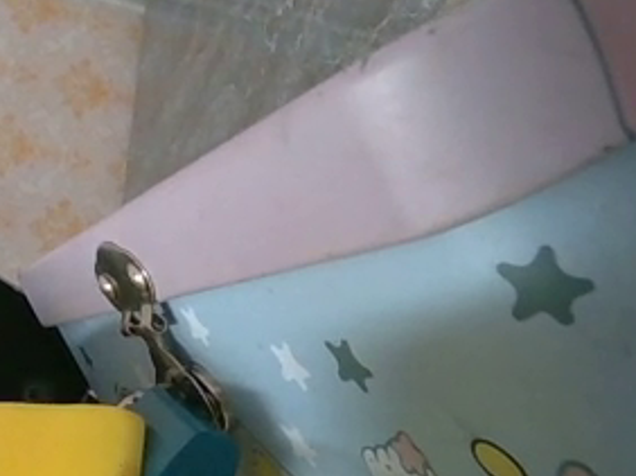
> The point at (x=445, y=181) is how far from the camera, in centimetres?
around 7.8 centimetres
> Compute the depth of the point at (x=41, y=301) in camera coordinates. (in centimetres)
around 19.8 centimetres
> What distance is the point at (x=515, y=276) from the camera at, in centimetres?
around 8.7 centimetres
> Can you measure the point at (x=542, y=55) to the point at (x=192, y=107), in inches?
around 20.7 inches
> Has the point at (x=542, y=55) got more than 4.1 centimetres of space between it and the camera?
yes
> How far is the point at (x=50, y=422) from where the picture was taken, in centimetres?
around 12.5 centimetres
